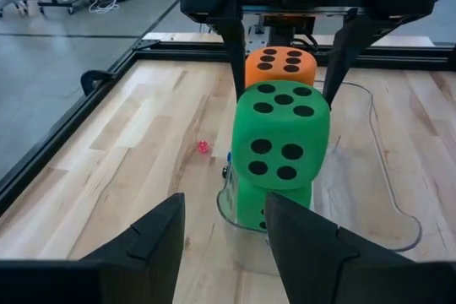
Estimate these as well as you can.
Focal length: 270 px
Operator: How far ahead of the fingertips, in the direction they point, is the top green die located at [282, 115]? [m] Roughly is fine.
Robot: 0.12
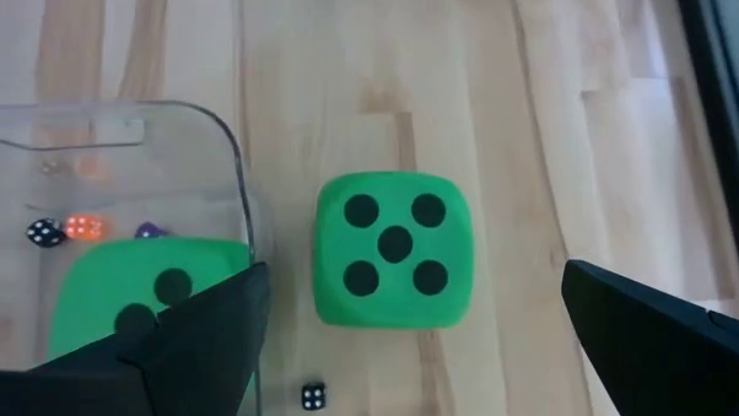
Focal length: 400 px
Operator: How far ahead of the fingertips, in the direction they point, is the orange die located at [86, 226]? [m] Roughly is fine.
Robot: 0.14
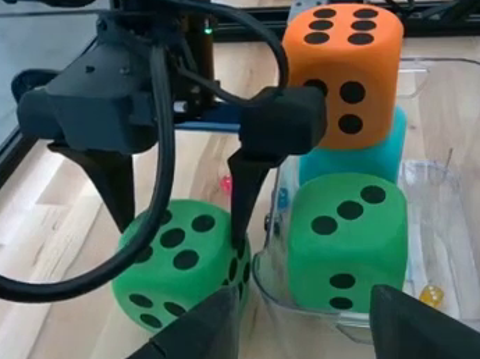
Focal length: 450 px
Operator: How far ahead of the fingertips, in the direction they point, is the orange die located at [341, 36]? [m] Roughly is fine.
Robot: 0.22
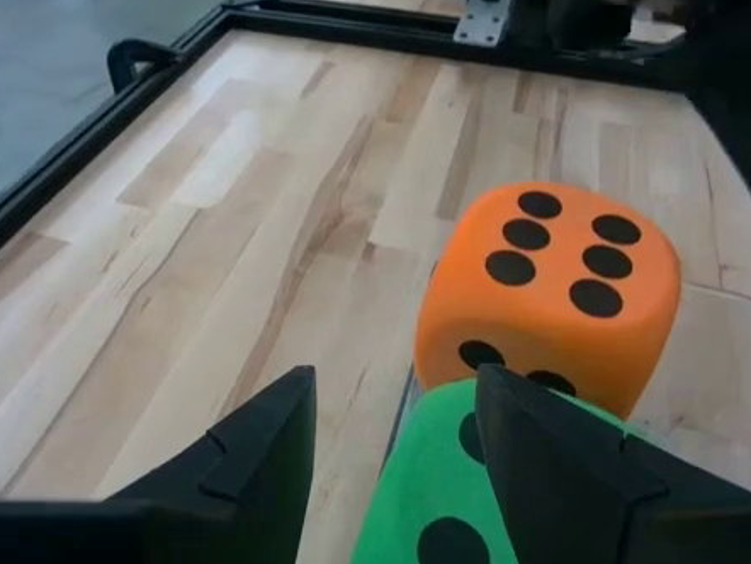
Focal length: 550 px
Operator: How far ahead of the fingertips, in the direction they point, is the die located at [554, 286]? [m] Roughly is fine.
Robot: 0.08
